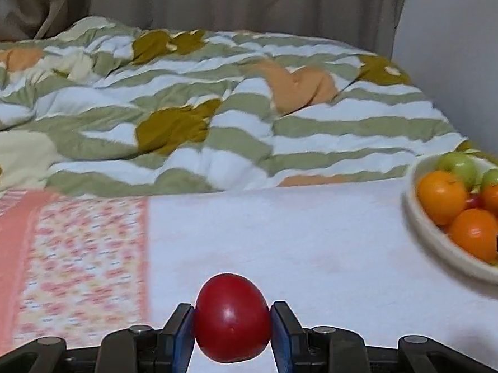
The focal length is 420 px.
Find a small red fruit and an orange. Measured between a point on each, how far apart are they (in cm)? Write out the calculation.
Small red fruit: pixel (233, 325), depth ≈ 13.9 cm
Orange: pixel (441, 194), depth ≈ 38.4 cm
Gap in the image plane ≈ 21.7 cm
Depth gap = 38.4 − 13.9 = 24.5 cm
Distance = √(gap in the image plane² + depth gap²) = √(21.7² + 24.5²) = 32.7 cm
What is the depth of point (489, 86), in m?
0.962
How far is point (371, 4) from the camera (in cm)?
137.3
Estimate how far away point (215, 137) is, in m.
0.736
